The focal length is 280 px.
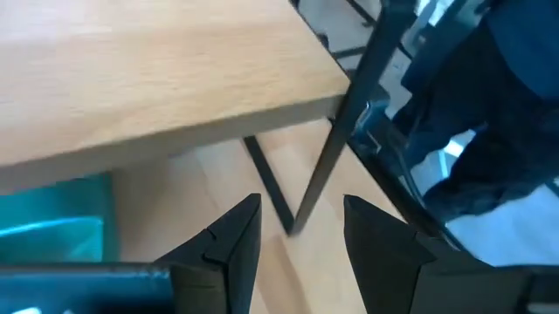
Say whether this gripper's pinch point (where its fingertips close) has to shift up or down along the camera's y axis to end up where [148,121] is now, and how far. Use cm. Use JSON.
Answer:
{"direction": "up", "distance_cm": 3.0}

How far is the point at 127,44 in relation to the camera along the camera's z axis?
98mm

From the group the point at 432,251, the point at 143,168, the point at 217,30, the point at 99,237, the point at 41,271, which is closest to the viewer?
the point at 41,271

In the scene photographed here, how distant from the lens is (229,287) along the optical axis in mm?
64

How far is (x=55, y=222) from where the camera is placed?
153 mm

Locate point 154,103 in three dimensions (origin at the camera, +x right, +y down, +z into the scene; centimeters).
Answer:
(-3.9, -1.7, 8.7)

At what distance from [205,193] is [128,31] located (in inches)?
5.47

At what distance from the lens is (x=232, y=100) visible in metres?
0.094

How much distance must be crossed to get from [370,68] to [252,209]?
6.6 centimetres

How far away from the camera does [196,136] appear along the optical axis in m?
0.093

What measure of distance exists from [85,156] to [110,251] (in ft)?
0.405

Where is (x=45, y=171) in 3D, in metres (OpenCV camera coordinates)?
(-0.065, 0.003, 0.078)

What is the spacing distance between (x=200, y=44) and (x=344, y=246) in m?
0.173

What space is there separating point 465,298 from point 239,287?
1.98 inches

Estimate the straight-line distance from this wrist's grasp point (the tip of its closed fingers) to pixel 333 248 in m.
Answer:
0.116

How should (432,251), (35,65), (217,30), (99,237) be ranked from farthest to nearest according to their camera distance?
(99,237) > (217,30) > (35,65) > (432,251)

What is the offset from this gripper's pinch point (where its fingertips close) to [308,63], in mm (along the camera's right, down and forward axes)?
(1, -57, 2)

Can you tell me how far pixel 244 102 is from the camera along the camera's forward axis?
9.5cm

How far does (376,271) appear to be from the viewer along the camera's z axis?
0.253 ft

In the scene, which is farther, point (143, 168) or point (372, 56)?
point (143, 168)

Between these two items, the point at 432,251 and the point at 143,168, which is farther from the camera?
the point at 143,168

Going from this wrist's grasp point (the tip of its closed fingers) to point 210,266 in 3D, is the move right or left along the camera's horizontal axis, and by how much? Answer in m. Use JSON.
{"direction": "left", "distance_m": 0.024}

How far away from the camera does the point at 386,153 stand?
10.49 inches

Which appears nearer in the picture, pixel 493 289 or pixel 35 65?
pixel 493 289

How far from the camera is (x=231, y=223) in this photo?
78 mm

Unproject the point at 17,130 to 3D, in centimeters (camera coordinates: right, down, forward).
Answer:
(-6.9, -0.8, 7.3)
